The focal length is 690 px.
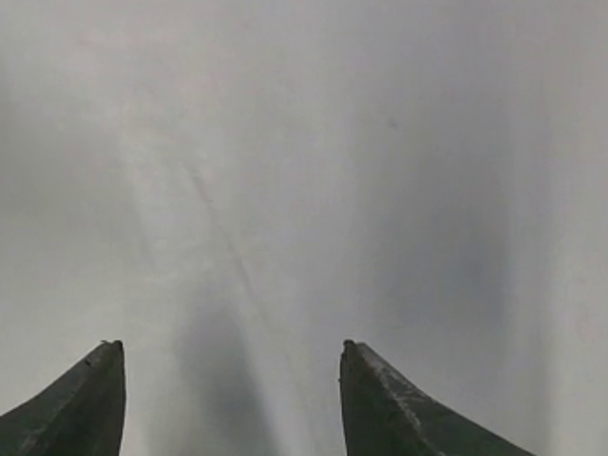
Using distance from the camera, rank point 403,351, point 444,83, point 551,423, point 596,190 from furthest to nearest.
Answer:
point 551,423 > point 596,190 > point 403,351 > point 444,83

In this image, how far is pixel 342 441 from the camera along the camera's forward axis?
26.0 centimetres

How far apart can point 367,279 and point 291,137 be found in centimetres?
6.2

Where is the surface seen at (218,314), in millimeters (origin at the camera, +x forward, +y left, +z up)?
(211, 27, -27)

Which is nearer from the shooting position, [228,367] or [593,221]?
[228,367]

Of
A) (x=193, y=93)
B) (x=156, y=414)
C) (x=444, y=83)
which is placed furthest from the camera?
(x=444, y=83)

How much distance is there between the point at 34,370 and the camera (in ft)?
0.600

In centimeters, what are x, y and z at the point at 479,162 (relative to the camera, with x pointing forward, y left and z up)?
(25.3, -6.2, 2.3)

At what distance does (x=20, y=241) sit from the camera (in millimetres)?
170

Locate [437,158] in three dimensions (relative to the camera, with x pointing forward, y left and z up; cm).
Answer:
(24.1, -4.5, 2.3)

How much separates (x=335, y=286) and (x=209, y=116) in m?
0.077

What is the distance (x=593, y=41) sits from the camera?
0.265 meters

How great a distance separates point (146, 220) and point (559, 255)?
0.610ft

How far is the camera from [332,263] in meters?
0.230

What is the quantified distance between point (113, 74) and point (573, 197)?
0.198m

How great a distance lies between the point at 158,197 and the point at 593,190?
191mm

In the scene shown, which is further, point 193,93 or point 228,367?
point 228,367

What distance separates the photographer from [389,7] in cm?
21.2

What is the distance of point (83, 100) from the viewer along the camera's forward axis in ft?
0.555

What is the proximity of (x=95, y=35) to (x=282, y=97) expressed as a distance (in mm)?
57

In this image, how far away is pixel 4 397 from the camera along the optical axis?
0.592 feet

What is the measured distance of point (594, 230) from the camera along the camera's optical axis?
0.305 meters

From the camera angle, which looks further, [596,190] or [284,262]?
[596,190]
